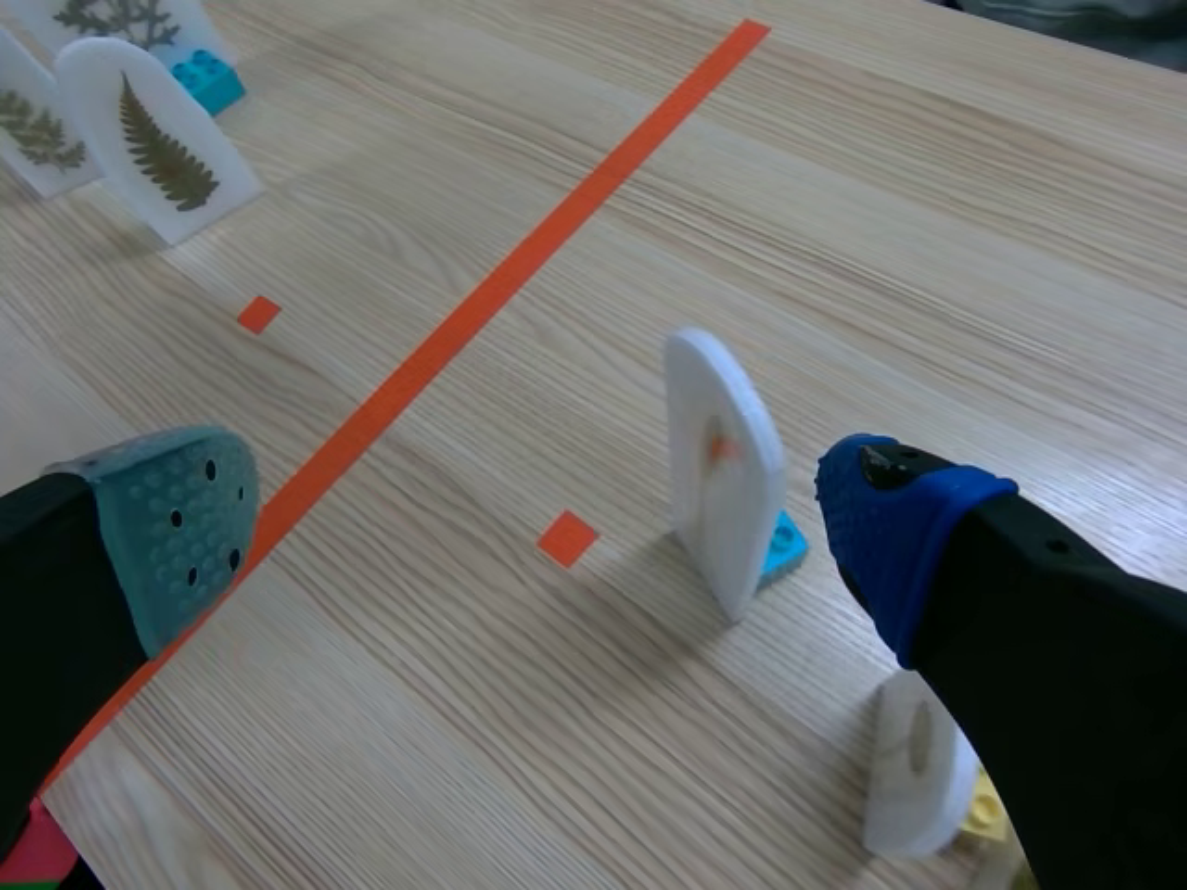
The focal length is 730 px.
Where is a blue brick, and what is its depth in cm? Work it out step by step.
Position in the image: (206, 78)
Edges: (188, 58), (233, 102)
Apparent size = √((233 - 188)² + (102 - 58)²) = 63 px
Actual size ≈ 4.0 cm
Distance = focal length × actual size / apparent size = 730 × 4.0 / 63 = 46.3 cm
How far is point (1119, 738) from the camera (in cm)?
6.4
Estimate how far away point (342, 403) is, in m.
0.352
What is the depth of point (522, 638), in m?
0.289
